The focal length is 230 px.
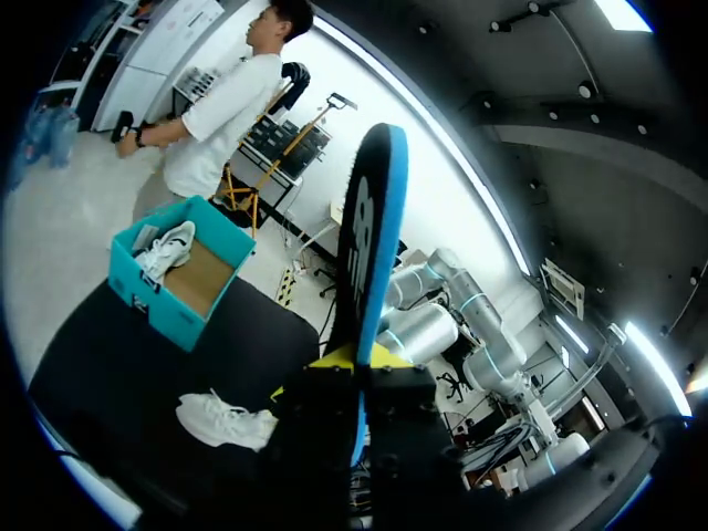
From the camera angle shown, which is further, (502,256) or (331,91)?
(502,256)

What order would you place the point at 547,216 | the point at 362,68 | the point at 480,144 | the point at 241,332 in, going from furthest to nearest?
the point at 547,216 > the point at 480,144 > the point at 362,68 > the point at 241,332

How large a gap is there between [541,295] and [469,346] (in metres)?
2.45

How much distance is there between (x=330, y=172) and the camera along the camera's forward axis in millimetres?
3073

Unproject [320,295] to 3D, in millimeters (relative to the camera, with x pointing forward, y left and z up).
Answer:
(2755, 465, -423)

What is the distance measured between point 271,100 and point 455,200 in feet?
10.26

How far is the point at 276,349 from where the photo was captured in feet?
2.19

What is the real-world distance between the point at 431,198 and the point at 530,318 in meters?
4.33

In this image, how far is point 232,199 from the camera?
238.6 centimetres

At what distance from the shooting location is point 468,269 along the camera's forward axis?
13.887 feet

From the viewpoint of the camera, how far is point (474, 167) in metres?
2.79

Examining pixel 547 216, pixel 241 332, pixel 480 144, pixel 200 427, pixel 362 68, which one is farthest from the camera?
pixel 547 216

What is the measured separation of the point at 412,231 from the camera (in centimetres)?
370.7

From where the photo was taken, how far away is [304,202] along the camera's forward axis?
3252mm

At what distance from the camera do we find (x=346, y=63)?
243.2 centimetres

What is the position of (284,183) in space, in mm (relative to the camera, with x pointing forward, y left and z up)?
(3046, 1045, 1094)

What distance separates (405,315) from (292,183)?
256.5 cm

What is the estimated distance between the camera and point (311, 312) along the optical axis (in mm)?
2375

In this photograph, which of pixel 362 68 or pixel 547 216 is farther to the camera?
pixel 547 216

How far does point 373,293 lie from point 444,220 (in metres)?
3.96

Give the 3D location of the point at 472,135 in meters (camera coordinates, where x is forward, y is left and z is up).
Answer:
(2.811, -1.697, 1.866)

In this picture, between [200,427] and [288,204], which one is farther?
[288,204]

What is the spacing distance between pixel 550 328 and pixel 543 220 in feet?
11.40
